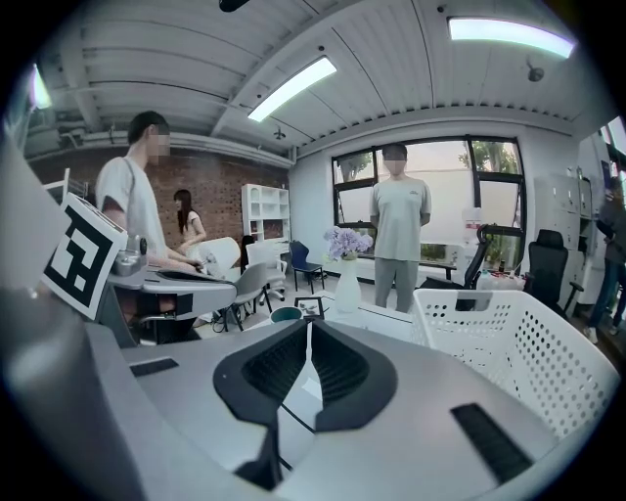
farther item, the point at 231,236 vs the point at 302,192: The point at 302,192.
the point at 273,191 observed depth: 2.93 m.
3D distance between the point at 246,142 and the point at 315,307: 3.40 m.
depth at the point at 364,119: 1.97 m.
